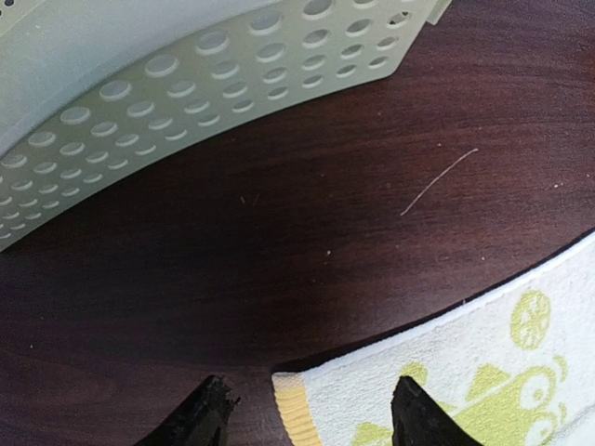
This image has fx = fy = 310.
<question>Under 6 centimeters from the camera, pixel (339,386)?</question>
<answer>no</answer>
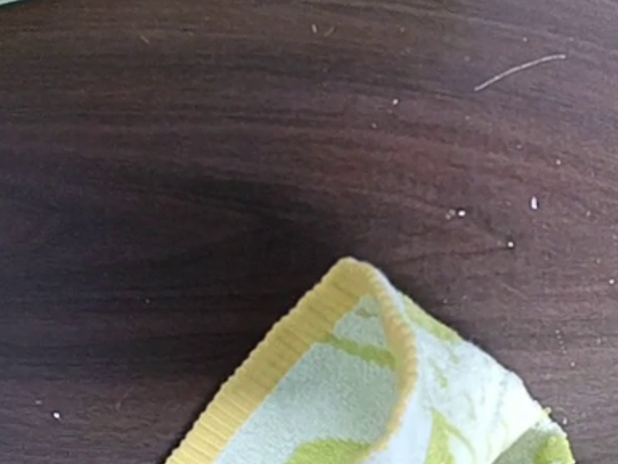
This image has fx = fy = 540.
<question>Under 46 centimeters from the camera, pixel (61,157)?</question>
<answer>yes</answer>
